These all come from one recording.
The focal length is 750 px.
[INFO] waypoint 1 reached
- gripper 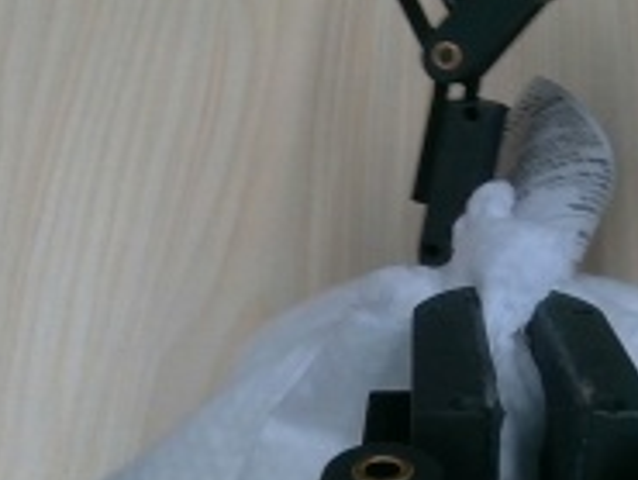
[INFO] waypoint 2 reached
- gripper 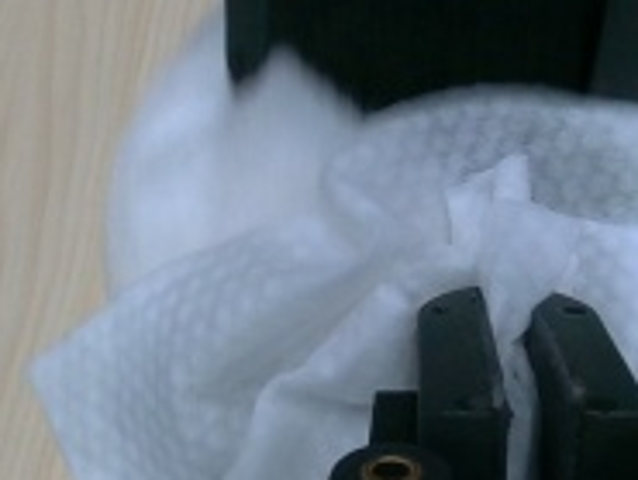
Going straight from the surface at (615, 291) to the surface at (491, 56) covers 2.1 inches.
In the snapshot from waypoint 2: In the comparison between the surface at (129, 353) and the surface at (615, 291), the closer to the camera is the surface at (615, 291).
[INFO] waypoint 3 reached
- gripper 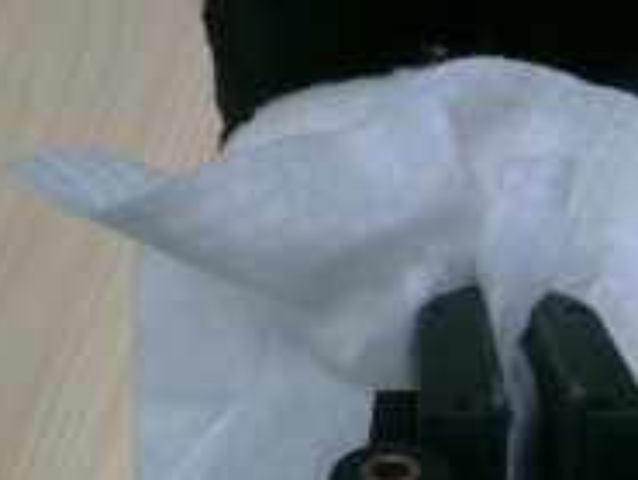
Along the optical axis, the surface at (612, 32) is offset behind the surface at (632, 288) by 1.3 inches.
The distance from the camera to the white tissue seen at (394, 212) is 4.2 inches.
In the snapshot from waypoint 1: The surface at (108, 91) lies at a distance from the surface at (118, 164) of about 1.4 inches.
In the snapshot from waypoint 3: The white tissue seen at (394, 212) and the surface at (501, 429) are 1.6 inches apart.
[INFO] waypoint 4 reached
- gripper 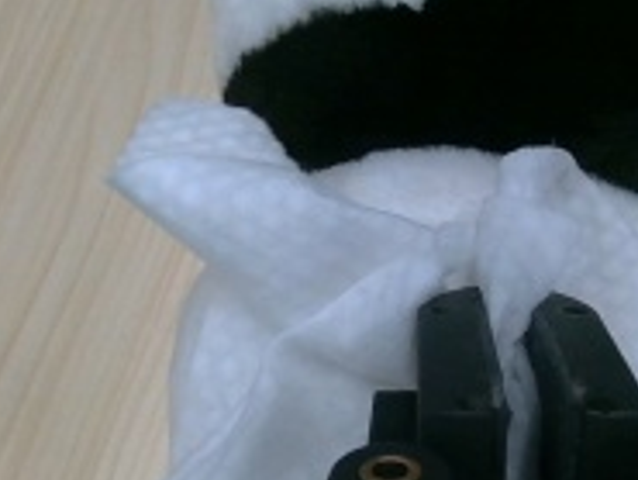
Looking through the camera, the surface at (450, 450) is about 2.8 inches away.
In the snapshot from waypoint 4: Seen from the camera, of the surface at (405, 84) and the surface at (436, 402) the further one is the surface at (405, 84).
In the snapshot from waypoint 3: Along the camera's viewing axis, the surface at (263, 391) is 4.5 inches out.
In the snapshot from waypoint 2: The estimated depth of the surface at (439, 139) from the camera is 4.6 inches.
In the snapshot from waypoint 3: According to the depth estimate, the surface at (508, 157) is 4.4 inches from the camera.
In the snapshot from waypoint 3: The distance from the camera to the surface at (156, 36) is 12.4 inches.
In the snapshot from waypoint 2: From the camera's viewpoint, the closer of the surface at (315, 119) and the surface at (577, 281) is the surface at (577, 281).
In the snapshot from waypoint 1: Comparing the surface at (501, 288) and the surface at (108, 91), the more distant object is the surface at (108, 91).
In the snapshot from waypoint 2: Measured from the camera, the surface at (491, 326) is 3.7 inches away.
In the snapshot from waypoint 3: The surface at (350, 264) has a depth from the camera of 4.2 inches.
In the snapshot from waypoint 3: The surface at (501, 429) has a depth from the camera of 2.8 inches.
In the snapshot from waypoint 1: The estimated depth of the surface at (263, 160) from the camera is 11.3 inches.
